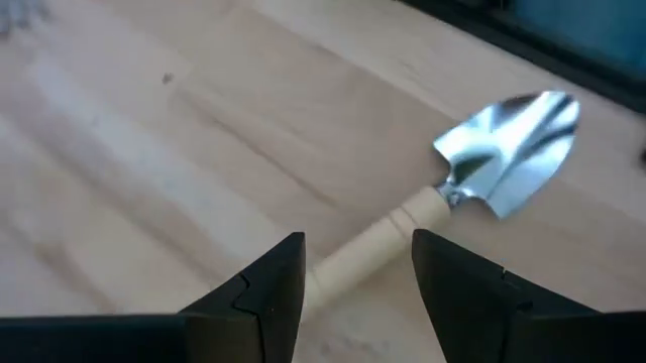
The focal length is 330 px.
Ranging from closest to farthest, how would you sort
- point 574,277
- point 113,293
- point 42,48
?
point 574,277
point 113,293
point 42,48

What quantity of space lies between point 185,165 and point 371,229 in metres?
0.106

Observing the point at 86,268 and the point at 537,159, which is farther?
the point at 86,268

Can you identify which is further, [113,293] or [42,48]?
[42,48]

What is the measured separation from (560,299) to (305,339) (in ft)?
0.381

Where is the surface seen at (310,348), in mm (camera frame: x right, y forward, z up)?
(-7, 150, -76)

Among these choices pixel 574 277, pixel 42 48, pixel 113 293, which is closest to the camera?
pixel 574 277

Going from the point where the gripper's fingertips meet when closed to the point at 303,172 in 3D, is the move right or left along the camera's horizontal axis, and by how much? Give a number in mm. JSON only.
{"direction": "left", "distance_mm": 21}

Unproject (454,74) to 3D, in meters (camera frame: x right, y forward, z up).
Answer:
(0.065, 0.163, 0.056)

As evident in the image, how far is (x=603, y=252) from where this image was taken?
0.138 metres

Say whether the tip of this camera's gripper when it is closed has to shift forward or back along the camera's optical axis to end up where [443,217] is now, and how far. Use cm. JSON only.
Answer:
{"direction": "forward", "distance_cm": 3.8}

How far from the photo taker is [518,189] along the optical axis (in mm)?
146

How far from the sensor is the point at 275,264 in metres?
0.079

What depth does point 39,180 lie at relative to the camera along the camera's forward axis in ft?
0.629

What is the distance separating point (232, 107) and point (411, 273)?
127 mm

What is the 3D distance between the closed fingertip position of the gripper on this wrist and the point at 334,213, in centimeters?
5.1

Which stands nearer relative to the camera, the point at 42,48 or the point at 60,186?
the point at 60,186

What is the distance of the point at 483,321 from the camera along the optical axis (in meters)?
0.066

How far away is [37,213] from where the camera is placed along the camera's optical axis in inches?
7.40

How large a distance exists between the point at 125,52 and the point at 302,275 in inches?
7.45

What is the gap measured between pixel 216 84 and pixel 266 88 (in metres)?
0.031

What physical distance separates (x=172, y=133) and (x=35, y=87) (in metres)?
0.106

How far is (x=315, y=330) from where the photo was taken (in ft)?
0.496

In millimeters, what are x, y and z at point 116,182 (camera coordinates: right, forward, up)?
(-118, 183, 2)

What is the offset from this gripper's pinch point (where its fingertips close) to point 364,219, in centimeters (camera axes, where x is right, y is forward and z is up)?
(0.9, 4.8, 0.2)

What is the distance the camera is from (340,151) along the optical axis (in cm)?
16.5

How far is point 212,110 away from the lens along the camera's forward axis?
18.2 cm
